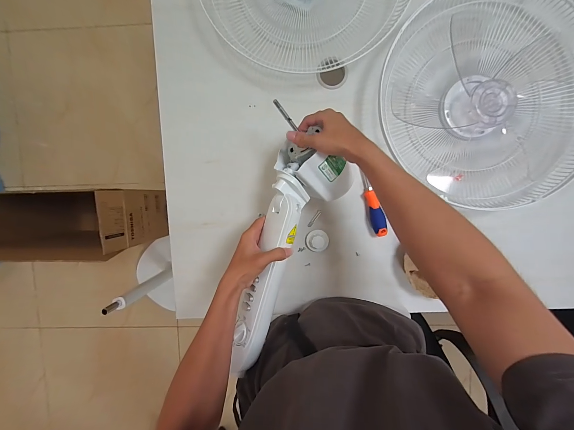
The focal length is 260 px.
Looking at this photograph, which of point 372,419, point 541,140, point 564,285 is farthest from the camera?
point 564,285

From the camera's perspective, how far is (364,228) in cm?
60.7

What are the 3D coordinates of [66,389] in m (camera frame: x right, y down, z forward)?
(-1.302, 1.029, 1.520)

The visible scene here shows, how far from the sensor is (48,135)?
55.12 inches

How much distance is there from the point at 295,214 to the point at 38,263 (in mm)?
1684

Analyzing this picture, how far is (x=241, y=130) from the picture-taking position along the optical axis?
587 mm

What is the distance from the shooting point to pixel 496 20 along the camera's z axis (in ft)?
1.738

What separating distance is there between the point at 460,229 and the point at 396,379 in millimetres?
186

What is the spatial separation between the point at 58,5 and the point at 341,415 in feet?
6.908

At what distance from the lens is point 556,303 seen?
1151 mm

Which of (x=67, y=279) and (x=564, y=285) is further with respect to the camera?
(x=67, y=279)

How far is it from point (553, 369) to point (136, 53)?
65.28 inches

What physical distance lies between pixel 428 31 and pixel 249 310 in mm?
654

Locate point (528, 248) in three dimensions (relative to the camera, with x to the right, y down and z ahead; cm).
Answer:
(113.7, 16.0, 121.1)

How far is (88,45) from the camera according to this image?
4.010 feet

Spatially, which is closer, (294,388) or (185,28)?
(294,388)

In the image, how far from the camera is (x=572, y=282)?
1070mm

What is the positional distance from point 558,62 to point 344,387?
2.473 feet

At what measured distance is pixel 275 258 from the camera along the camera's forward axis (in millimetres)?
439

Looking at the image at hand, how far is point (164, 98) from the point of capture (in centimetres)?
57.1

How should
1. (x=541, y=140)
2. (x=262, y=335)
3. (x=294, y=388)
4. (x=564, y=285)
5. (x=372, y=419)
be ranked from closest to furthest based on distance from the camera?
(x=372, y=419) < (x=294, y=388) < (x=262, y=335) < (x=541, y=140) < (x=564, y=285)

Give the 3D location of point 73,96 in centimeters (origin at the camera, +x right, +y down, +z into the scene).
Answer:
(-113.0, -62.6, 136.2)

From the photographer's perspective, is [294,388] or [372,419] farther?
[294,388]
